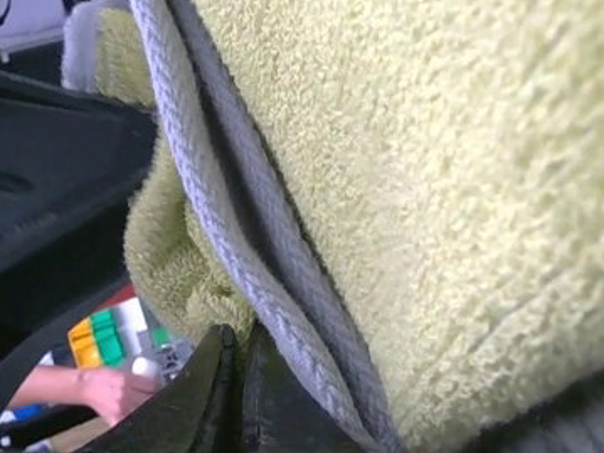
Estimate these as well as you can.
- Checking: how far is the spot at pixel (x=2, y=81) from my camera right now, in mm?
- 151 millimetres
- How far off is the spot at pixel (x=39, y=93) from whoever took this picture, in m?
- 0.150 metres
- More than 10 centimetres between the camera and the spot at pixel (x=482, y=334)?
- no
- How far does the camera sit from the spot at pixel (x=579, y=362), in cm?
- 6.6 centimetres
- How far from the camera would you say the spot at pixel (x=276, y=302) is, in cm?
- 11.1 centimetres
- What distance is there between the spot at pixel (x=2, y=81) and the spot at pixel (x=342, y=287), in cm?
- 9.7 centimetres
